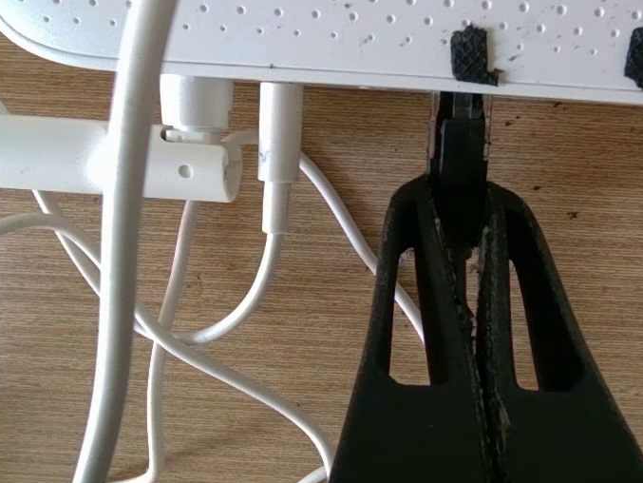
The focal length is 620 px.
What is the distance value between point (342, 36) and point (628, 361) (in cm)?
10.6

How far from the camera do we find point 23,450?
6.93 inches

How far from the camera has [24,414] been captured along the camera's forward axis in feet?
0.568

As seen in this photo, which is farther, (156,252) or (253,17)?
(156,252)

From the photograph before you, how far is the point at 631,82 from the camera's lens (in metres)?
0.098

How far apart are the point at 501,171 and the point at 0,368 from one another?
138mm

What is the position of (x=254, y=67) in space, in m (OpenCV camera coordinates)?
(-0.011, -0.031, 0.109)

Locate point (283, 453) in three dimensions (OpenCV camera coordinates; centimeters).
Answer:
(-0.9, 5.5, 16.4)

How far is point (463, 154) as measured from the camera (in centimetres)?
11.0

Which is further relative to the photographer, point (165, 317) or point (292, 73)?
point (165, 317)

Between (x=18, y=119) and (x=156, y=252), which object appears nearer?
(x=18, y=119)

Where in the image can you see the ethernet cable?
[460, 148]

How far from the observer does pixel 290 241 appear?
15.1cm

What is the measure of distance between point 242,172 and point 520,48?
7.4 cm

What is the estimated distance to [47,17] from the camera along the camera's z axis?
11.1 cm

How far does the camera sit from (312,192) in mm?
147

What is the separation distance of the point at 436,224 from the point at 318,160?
0.151 ft

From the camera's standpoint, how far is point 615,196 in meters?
0.137
